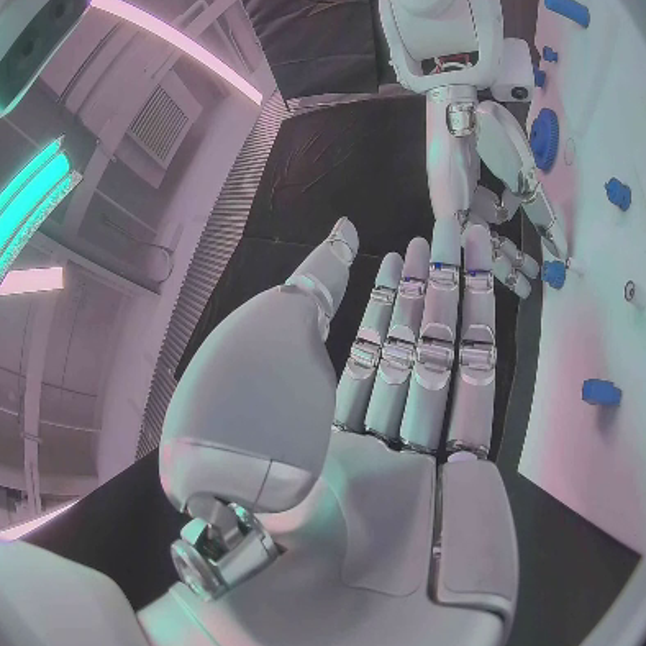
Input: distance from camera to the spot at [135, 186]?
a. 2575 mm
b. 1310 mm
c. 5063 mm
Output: b.
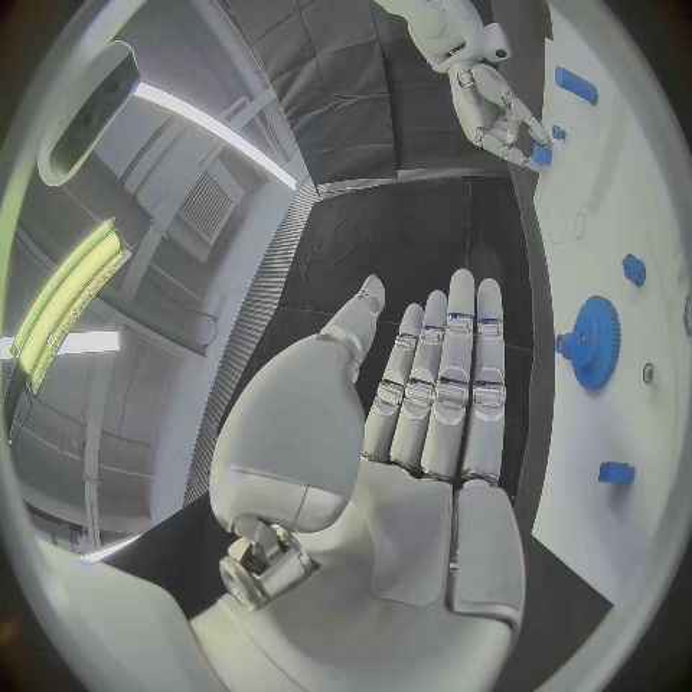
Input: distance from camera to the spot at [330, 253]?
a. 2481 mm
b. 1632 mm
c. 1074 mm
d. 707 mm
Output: c.
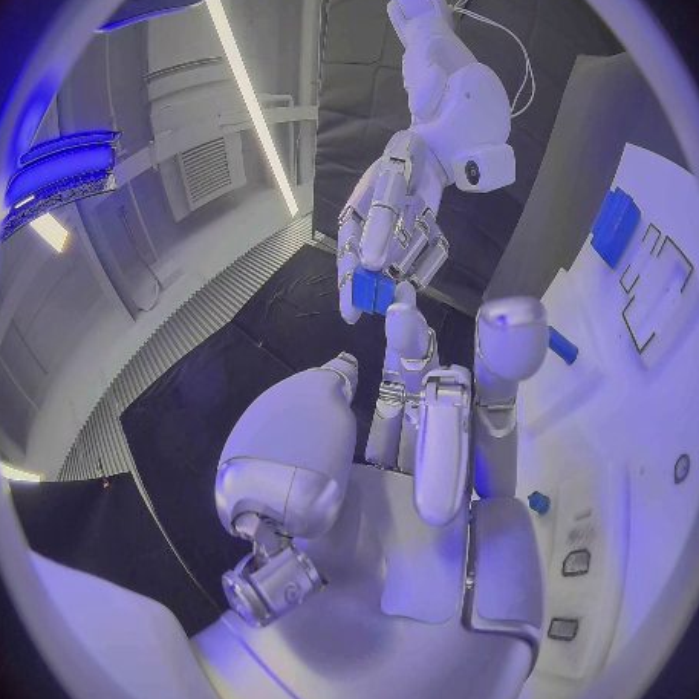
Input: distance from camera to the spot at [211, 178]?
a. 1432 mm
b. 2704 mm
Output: a.
